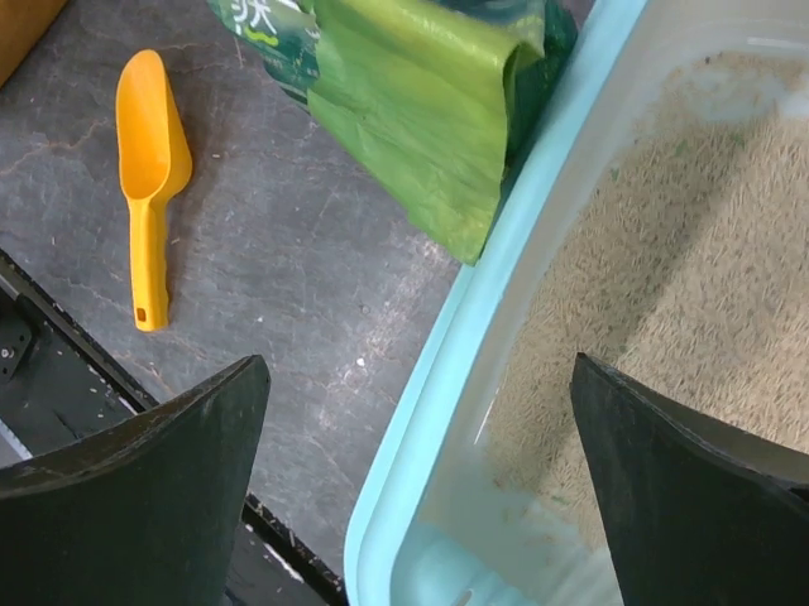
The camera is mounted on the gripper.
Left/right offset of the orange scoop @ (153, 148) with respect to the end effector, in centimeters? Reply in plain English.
The left-right offset of the orange scoop @ (153, 148) with respect to the end effector is 21.9cm to the left.
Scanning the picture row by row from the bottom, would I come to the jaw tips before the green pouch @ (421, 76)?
Yes.
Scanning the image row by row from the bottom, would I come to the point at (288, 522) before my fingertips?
Yes.
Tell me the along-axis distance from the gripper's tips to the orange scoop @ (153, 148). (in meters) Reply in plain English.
The orange scoop @ (153, 148) lies ahead of the gripper tips, along the gripper axis, by 0.303m.
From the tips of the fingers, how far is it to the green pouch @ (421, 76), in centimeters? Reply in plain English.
Right now, the green pouch @ (421, 76) is 13.9cm from the gripper tips.
